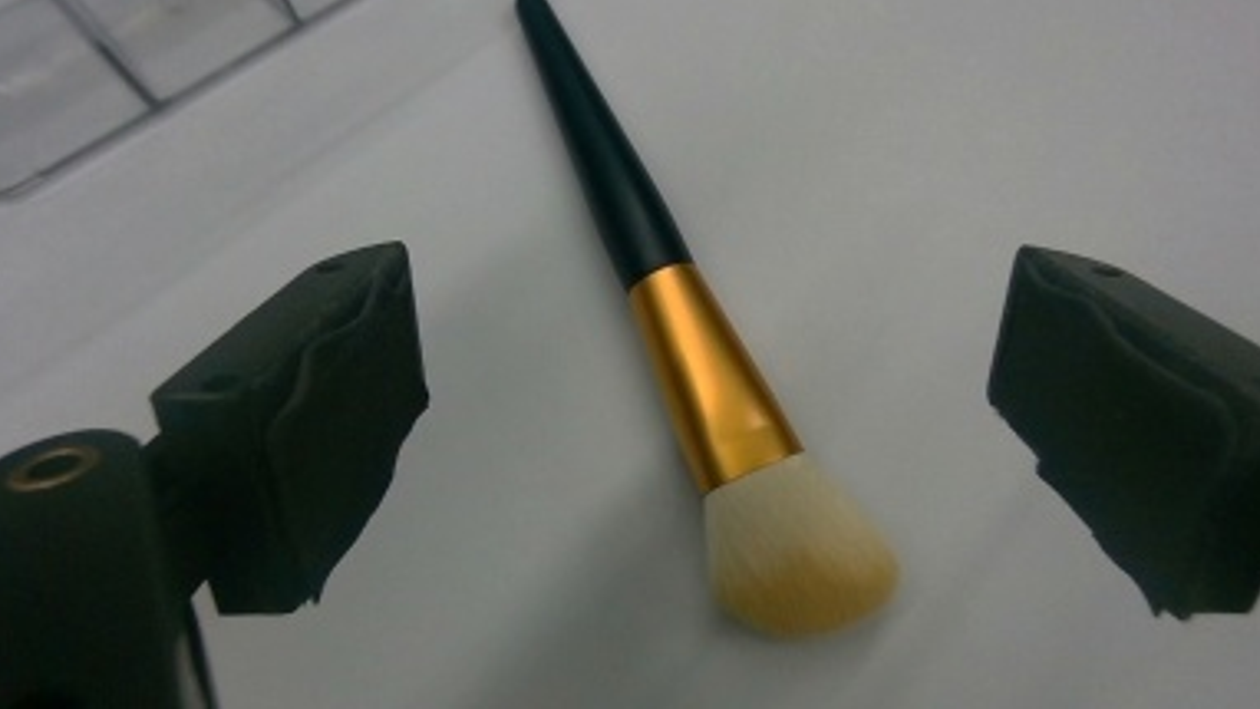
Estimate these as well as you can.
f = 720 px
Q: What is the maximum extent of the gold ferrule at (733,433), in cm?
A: 4.7 centimeters
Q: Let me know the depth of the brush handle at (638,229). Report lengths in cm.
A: 16.4 centimeters
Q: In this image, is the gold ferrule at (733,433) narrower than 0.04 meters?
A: yes
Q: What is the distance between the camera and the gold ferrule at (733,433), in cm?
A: 14.7 centimeters
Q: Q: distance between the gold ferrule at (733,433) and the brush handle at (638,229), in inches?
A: 2.0 inches
